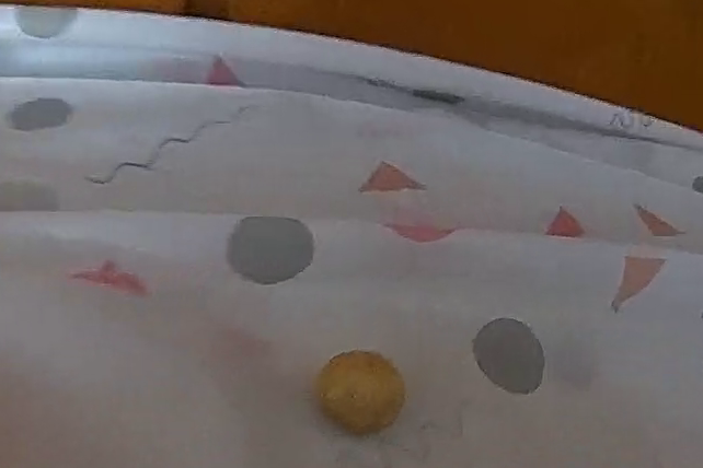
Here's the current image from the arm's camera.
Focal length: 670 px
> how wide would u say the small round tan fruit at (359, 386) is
2.7cm
